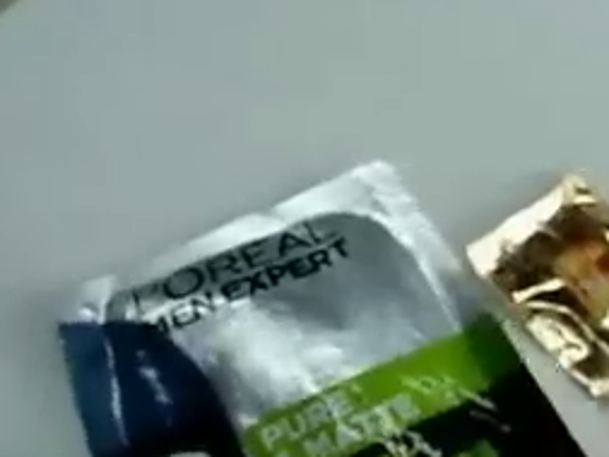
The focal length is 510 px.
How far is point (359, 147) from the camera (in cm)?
18.0
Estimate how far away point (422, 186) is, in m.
0.170
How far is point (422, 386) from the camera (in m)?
0.129
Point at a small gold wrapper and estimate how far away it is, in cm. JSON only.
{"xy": [595, 289], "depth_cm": 14.4}
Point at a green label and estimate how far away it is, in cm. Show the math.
Position in the image: (367, 410)
Edge pixels: (367, 371), (397, 437)
Span in the image = √((397 - 367)² + (437 - 371)²) = 72 px
Real span ≈ 1.9 cm
Depth = focal length · real span / span in the image = 510 · 1.9 / 72 = 13.5 cm
